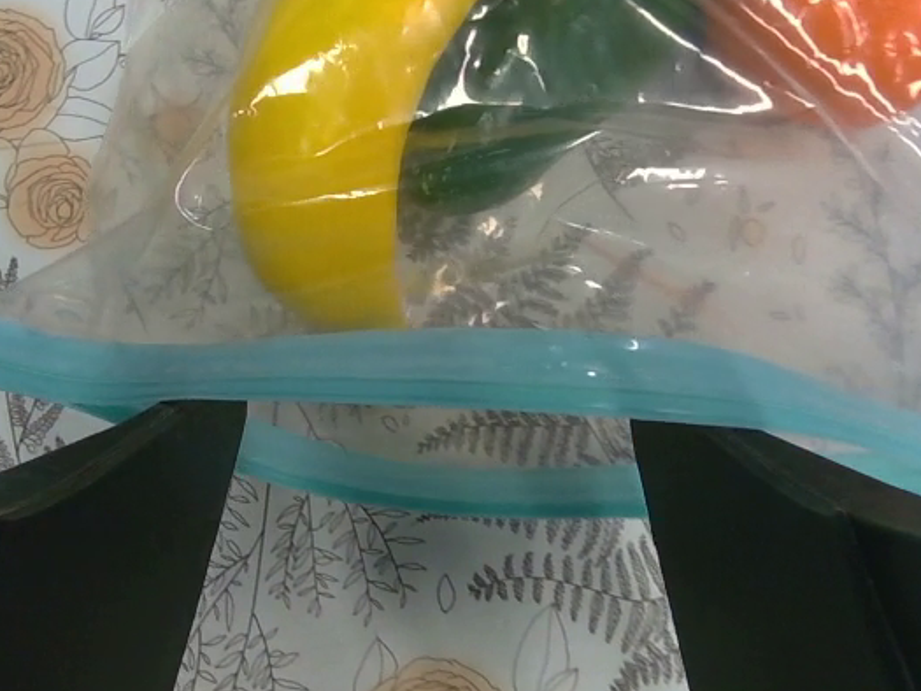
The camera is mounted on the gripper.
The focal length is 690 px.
<question>For 'the gripper does not have the pale blue zip strip seen at <656, 397> on its ___ side' to be accurate in the camera view, which word goes in the blank, left or right?</question>
<answer>Left</answer>
<question>Within the frame, could more equal-width items be lined up side by side to the right of the pale blue zip strip seen at <656, 397> than to its left?</question>
<answer>No</answer>
